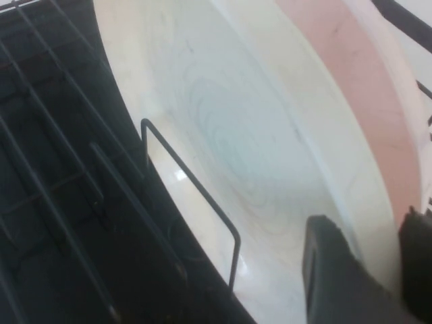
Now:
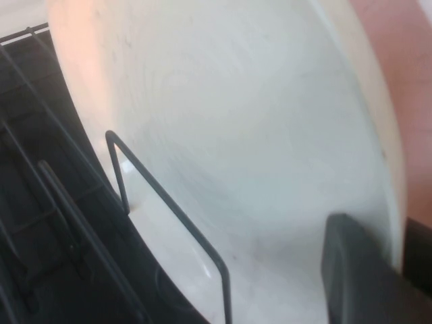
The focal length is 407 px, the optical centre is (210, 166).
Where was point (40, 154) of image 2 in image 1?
[64, 119]
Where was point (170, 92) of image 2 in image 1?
[195, 89]
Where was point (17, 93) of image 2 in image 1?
[37, 57]
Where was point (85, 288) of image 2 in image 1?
[109, 238]
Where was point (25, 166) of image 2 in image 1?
[51, 129]
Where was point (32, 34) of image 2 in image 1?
out of view
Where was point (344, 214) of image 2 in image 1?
moved
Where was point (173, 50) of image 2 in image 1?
[203, 60]
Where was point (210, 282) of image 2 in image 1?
[213, 239]
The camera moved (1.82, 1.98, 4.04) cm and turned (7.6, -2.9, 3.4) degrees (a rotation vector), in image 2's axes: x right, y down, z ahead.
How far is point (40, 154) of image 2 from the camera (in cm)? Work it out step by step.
Match in image 1: (64, 119)
Lens distortion: small
Without the rotation = (64, 119) rotated by (-7.6, 2.9, -3.4) degrees = (87, 181)
Disparity in x = 87 − 40 = 47 px
Pixels from centre = 87 − 210 = -123 px
Depth = (focal length × move right − pixels from centre × move ahead) ÷ disparity = (407 × 1.82 − (-123) × 4.04) ÷ 47 = (740.74 − (-496.92)) ÷ 47 = 1237.66 ÷ 47 = 26.3 cm
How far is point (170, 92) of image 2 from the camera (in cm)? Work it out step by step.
Match in image 1: (195, 89)
Lens distortion: small
Without the rotation = (195, 89) rotated by (-7.6, 2.9, -3.4) degrees = (213, 144)
Disparity in y = 144 − 92 = 52 px
Pixels from centre = 144 − 166 = -22 px
Depth = (focal length × move down − pixels from centre × move ahead) ÷ disparity = (407 × 1.98 − (-22) × 4.04) ÷ 52 = (805.86 − (-88.88)) ÷ 52 = 894.74 ÷ 52 = 17.2 cm
